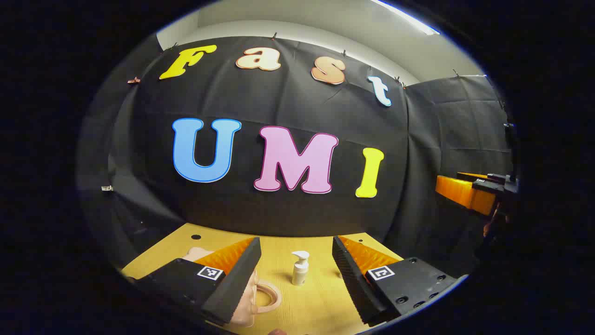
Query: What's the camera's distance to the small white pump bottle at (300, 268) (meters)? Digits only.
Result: 0.354
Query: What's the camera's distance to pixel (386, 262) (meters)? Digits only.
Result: 0.074
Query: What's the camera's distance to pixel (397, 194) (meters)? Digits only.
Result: 0.830
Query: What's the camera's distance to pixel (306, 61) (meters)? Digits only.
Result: 0.635
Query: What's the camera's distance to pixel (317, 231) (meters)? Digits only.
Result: 0.739
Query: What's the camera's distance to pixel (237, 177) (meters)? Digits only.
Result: 0.621
